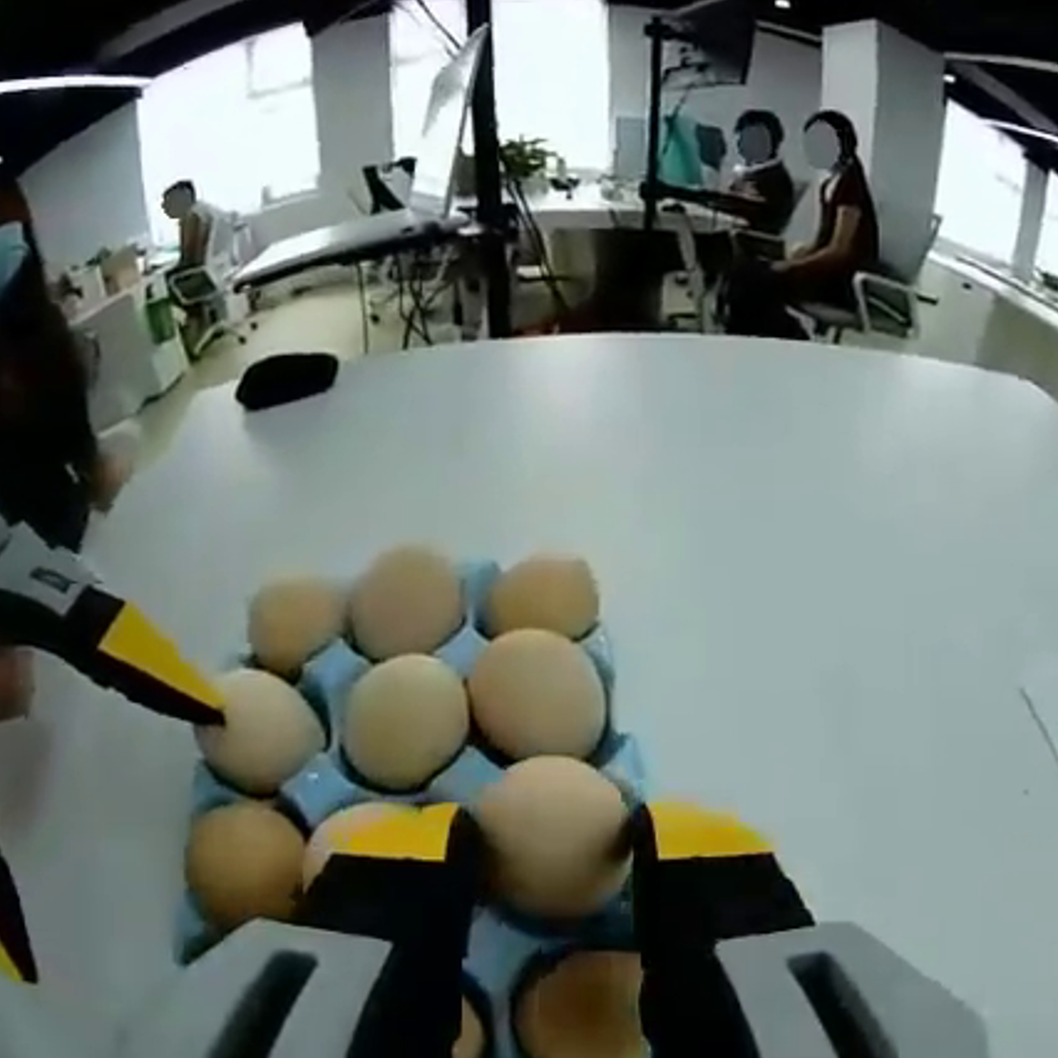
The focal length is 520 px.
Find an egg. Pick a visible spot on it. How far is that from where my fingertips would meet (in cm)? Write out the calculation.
Where the fingertips would meet: at (594, 777), depth ≈ 12.8 cm
Egg: at (537, 699), depth ≈ 14.3 cm
Ahead = object depth - fingertip depth = 14.3 - 12.8 = 1.5 cm
Right of the fingertips ≈ -1.5 cm
Down from the fingertips ≈ -1.8 cm
Straight-line distance = sqrt(ahead^2 + right^2 + down^2) = sqrt(1.5^2 + (-1.5)^2 + (-1.8)^2) = 2.8 cm
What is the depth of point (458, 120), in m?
0.400
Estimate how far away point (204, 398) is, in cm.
43.4
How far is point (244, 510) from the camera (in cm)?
29.1
